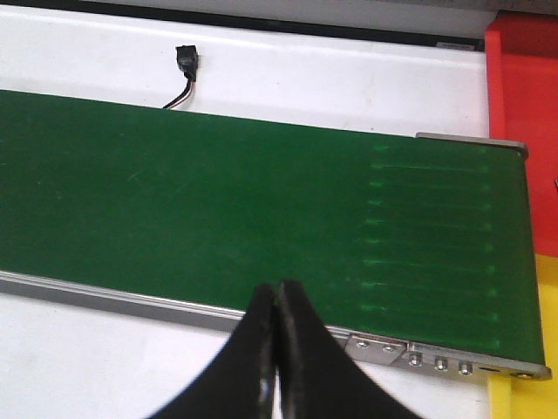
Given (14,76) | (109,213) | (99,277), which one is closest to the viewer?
(99,277)

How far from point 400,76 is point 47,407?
0.420m

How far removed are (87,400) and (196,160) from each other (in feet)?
0.619

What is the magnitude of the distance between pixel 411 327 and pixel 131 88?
0.360 metres

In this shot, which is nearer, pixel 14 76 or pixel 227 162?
pixel 227 162

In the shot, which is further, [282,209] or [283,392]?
[282,209]

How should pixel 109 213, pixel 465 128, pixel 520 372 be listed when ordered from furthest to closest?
pixel 465 128 > pixel 109 213 > pixel 520 372

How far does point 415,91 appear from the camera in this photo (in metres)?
0.431

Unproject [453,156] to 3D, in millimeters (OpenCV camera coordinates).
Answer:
(127, -31, 308)

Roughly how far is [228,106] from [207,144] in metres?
0.120

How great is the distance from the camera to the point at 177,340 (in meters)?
0.326

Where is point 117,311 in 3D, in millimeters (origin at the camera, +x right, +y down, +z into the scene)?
(-120, 84, 327)

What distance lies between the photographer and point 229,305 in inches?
10.51

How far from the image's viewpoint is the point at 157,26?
497mm

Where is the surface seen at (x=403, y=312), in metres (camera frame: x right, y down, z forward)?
(0.076, 0.068, 0.259)

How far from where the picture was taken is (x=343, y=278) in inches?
10.68

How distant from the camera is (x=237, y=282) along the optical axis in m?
0.274

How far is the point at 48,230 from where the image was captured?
298mm

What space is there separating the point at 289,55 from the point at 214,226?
250mm

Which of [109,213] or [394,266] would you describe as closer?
[394,266]

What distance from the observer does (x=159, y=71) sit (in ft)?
1.518

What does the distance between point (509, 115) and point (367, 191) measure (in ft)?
0.671

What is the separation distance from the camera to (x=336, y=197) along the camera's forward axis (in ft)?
0.979
